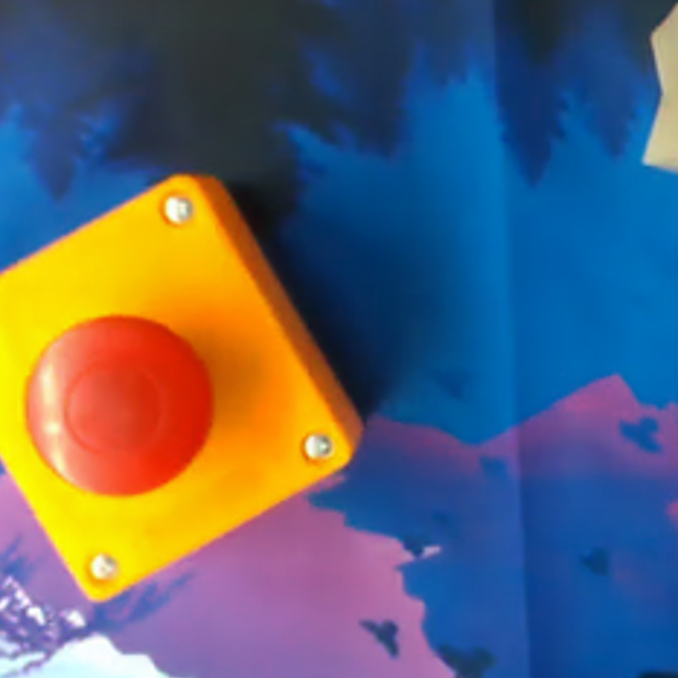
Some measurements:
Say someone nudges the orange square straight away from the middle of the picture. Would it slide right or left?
left
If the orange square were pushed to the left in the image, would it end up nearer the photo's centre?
no
